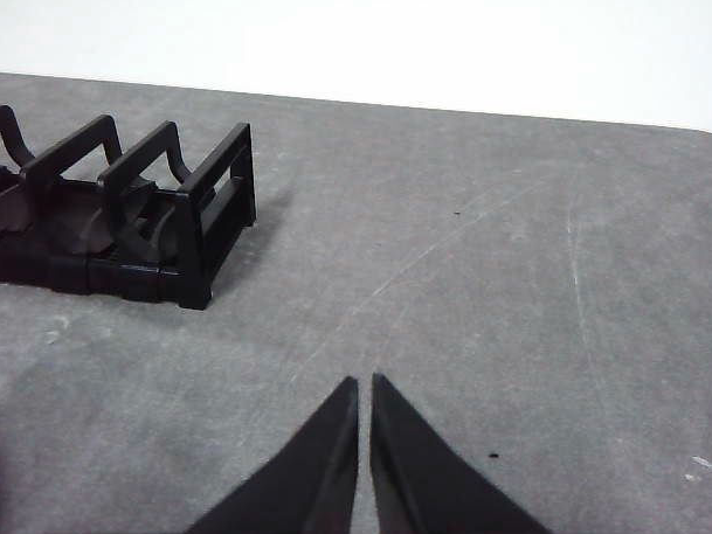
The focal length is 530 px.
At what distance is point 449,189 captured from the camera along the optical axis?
1.608 ft

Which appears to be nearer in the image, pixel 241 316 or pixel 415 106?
pixel 241 316

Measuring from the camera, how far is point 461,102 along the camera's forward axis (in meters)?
0.687

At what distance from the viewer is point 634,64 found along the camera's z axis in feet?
2.112

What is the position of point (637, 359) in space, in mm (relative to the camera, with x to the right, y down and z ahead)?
(166, 55, 310)

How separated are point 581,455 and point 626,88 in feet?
1.852

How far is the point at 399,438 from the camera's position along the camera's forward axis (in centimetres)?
9.1

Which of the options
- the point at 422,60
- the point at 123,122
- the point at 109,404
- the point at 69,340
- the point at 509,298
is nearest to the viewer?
the point at 109,404

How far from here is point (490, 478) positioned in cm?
23.8

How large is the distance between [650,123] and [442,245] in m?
0.452

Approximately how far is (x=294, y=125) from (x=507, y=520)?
58.1 cm

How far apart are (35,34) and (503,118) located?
0.608m

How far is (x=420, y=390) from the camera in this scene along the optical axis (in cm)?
28.0

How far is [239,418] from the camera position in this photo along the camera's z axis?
0.846ft

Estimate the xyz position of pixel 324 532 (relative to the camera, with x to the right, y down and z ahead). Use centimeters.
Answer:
(-0.5, 4.0, 8.0)

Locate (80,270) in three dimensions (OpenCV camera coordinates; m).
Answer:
(-0.166, 0.002, 0.322)

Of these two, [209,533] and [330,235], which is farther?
[330,235]

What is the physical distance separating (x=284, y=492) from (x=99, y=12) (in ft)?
2.437

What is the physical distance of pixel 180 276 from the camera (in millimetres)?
318

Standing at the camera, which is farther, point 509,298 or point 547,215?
point 547,215

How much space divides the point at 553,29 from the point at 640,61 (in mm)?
115

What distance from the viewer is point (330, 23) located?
2.117 ft

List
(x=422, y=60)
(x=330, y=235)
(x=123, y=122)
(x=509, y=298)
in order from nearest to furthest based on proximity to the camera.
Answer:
(x=509, y=298), (x=330, y=235), (x=123, y=122), (x=422, y=60)
